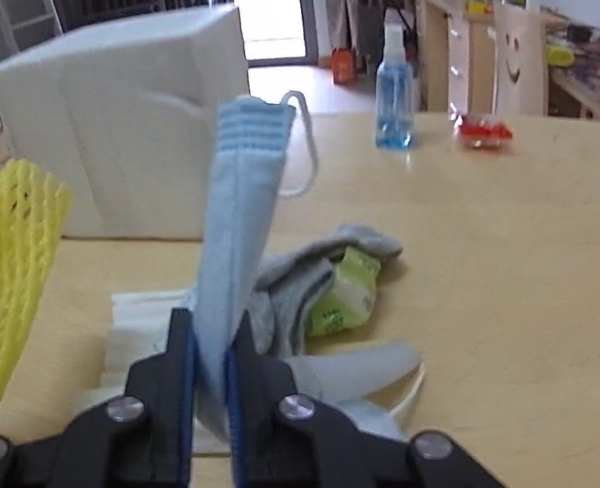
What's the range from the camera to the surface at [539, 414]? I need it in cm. About 20.2 cm.
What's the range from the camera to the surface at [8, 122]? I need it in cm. About 28.5 cm.
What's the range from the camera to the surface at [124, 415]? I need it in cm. About 7.5 cm.
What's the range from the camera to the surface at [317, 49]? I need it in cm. About 358.3 cm.
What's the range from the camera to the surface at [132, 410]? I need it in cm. About 7.6 cm.
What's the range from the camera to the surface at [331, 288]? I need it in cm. About 23.6 cm.
